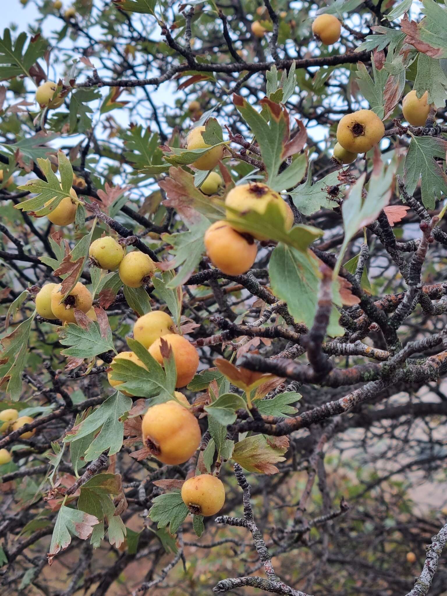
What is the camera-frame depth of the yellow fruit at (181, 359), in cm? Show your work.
Edges: (157, 338), (190, 381)
Actual size across the line of sight ≈ 2.1 cm
Size in pixels = √((190 - 157)² + (381 - 338)²) = 54 px
Focal length ≈ 600 px
Distance from the camera = focal length · actual size / size in pixels = 600 · 2.1 / 54 = 23.3 cm
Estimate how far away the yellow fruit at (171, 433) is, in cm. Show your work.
Edges: (171, 401), (171, 465)
Actual size across the line of sight ≈ 2.3 cm
Size in pixels = 465 - 401 = 64 px
Distance from the camera = focal length · actual size / size in pixels = 600 · 2.3 / 64 = 21.6 cm
